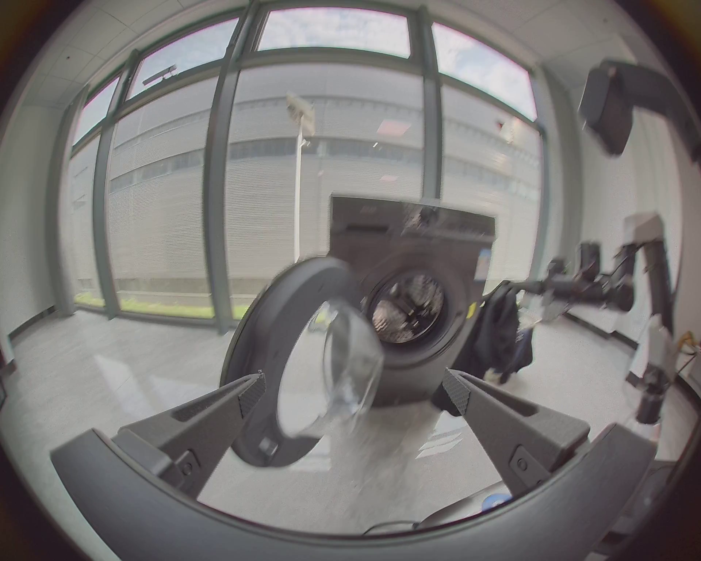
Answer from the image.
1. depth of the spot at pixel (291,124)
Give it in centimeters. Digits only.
102.3
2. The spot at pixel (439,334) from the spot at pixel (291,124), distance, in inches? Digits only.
58.9
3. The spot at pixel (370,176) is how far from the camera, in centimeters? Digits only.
117.3
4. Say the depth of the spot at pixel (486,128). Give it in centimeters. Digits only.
108.6
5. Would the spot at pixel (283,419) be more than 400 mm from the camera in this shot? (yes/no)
no
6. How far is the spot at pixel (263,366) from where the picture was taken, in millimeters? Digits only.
212
